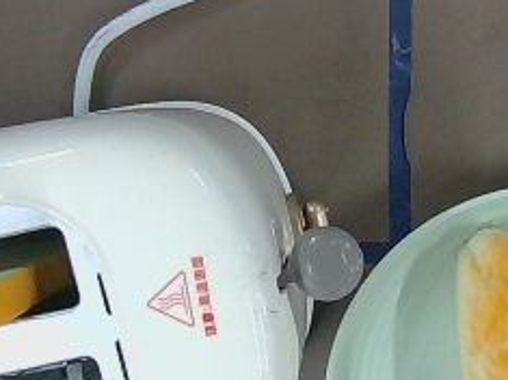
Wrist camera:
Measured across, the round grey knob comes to 2.3 cm.
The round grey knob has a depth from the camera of 31.8 cm.
